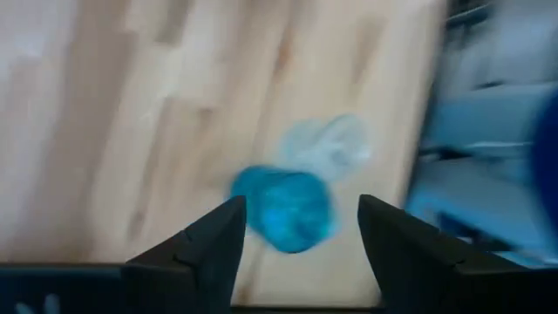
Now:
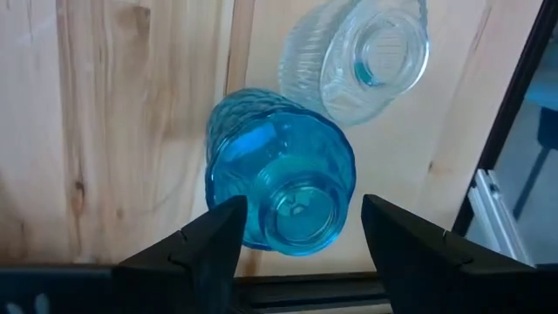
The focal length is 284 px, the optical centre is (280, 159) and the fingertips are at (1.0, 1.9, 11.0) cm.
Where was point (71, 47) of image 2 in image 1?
[164, 128]
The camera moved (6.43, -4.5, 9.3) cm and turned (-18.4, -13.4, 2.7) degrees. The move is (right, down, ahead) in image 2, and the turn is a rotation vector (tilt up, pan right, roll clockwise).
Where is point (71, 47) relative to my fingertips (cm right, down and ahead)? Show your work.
In image 1: (164, 128)
Lens distortion: small
Without the rotation = (164, 128) rotated by (18.4, 13.4, -2.7) degrees = (226, 38)
Disparity in x = 226 - 71 = 155 px
Pixels from centre = 226 - 280 = -54 px
Depth = (focal length * move right - pixels from centre * move ahead) / disparity = (284 * 6.43 - (-54) * 9.3) / 155 = (1826.12 - (-502.2)) / 155 = 2328.32 / 155 = 15.0 cm
Right of the camera ~ -11.3 cm
Down from the camera ~ -6.0 cm
Offset = (right, down, depth) - fingertips = (-11.3, -6.0, 15.0) - (1.0, 1.9, 11.0) = (-12.3, -7.9, 4.0) cm
If I closed now, would that point be between the fingertips? no
